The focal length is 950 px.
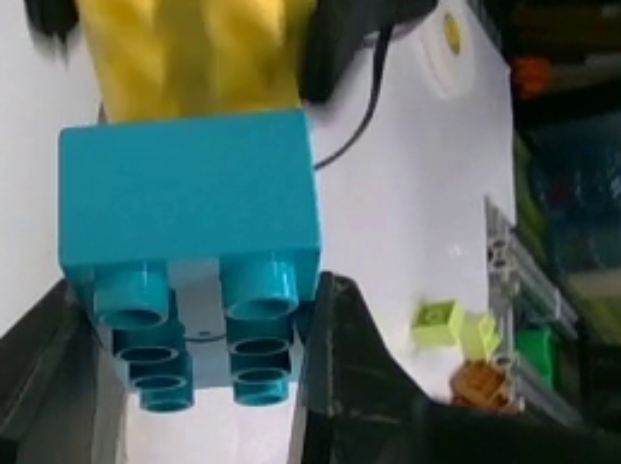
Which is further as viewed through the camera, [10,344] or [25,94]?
[25,94]

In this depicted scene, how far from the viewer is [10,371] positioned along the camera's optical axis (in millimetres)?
102

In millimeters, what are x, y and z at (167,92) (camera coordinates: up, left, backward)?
(20, 20, -131)

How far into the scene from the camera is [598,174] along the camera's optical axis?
171.48 inches

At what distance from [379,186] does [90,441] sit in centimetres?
60.0

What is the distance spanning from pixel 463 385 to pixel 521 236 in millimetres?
273

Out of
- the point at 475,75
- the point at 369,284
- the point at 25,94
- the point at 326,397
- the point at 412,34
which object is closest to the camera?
the point at 326,397

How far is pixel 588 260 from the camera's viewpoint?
4.370m

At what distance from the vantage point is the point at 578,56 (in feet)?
14.216

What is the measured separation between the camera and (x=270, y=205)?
0.118 metres

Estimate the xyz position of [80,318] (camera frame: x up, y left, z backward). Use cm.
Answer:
(-1.2, 3.1, -12.3)

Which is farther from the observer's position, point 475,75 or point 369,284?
point 475,75

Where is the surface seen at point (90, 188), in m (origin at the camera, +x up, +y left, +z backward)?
(0.005, 0.028, -0.118)

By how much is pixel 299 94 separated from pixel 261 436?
41.5 centimetres

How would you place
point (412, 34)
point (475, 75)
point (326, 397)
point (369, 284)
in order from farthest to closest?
point (475, 75), point (412, 34), point (369, 284), point (326, 397)

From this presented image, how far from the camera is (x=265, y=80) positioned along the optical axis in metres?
0.124

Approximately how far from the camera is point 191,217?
118 millimetres

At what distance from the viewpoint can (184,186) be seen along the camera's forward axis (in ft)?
0.389

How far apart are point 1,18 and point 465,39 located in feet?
2.222

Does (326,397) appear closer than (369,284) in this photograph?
Yes

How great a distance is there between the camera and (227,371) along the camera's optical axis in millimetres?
151

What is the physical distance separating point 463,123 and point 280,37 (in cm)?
84.3

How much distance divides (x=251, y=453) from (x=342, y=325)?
402 mm
